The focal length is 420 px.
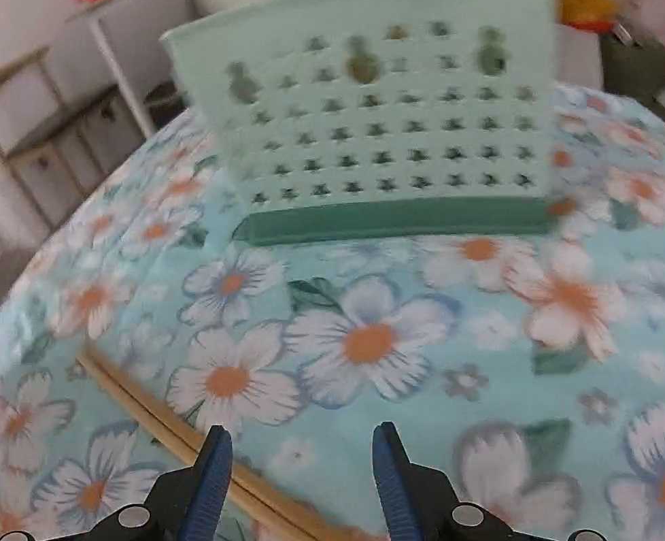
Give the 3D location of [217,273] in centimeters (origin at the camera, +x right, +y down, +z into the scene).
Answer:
(-6.3, 0.1, 22.7)

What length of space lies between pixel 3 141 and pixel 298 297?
5.217ft

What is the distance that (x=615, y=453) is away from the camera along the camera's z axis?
4.61 inches

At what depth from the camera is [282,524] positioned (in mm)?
123

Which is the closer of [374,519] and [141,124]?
[374,519]

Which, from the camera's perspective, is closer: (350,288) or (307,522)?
(307,522)

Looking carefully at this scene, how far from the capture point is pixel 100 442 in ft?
0.523

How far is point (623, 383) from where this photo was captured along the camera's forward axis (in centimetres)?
13.6

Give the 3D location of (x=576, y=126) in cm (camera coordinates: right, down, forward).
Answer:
(19.5, -12.2, 28.1)

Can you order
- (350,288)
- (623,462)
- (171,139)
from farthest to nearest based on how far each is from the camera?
(171,139) → (350,288) → (623,462)

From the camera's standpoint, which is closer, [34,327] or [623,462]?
[623,462]

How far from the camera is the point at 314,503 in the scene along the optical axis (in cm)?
12.6

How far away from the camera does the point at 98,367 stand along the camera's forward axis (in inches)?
7.66

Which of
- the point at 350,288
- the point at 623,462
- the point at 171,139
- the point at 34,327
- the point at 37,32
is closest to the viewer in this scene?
the point at 623,462

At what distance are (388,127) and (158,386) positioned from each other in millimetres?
158

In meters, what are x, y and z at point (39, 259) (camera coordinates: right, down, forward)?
(-0.242, -0.018, 0.288)

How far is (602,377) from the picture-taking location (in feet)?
0.457

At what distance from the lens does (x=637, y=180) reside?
0.224 m

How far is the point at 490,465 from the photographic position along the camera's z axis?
12.3cm

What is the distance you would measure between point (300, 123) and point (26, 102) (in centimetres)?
163.2

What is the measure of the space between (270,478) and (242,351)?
6.2 centimetres

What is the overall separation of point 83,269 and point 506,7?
29.5 cm

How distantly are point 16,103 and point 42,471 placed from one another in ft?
5.339
